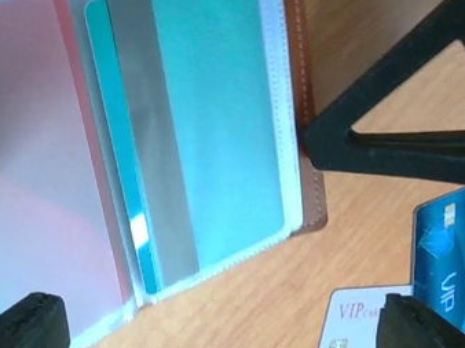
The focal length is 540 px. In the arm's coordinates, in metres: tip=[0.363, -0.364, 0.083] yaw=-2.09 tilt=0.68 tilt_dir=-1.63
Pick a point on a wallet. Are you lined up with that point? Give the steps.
Wallet: pixel (72, 129)
Spot straight below the gripper: (99, 234)
Error right in the picture ≈ -0.006 m
Error up in the picture ≈ 0.028 m
Picture right, in the arm's axes = (cos(yaw), sin(yaw)) = (cos(-2.09), sin(-2.09)) = (-0.496, -0.868)
Picture up, in the arm's axes = (-sin(yaw), cos(yaw)) = (0.868, -0.496)
Move = error right × picture right + error up × picture up = -0.006 × (-0.496, -0.868) + 0.028 × (0.868, -0.496) = (0.027, -0.009) m
Goal = tip + move = (0.363, -0.364) + (0.027, -0.009) = (0.390, -0.373) m
Distance to move = √(0.027² + (-0.009)²) = 0.028 m
Lined up (within 0.02 m)? 0.028 ≥ 0.02, so no
